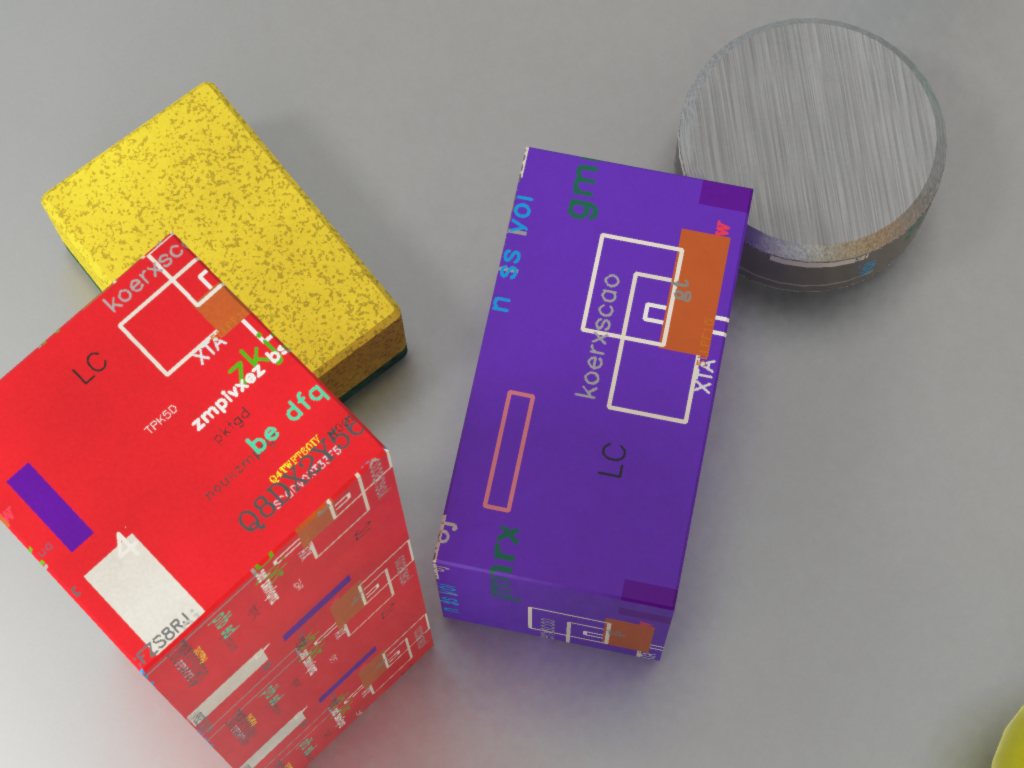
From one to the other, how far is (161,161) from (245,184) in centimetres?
2.8

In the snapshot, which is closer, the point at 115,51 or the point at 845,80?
the point at 845,80

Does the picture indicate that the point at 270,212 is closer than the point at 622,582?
No

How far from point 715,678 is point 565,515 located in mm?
94

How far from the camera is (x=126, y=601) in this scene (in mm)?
445

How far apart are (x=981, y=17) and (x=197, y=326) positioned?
0.36m

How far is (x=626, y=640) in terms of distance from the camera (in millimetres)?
638

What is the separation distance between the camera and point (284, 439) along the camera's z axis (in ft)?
1.49

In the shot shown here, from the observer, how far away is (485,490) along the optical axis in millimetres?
597

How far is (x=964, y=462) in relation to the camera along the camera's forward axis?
67.6cm

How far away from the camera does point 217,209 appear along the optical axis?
2.177 ft

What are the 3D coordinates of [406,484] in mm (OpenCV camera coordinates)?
(-33, 32, 676)

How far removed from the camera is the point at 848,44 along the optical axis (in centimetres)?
68.4

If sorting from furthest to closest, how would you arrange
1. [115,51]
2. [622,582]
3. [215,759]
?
[115,51] > [215,759] > [622,582]

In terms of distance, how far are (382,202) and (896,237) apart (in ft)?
0.55

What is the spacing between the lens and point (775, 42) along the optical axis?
0.68 m

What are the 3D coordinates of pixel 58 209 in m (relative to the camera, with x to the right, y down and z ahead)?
(-0.141, -0.054, 0.664)
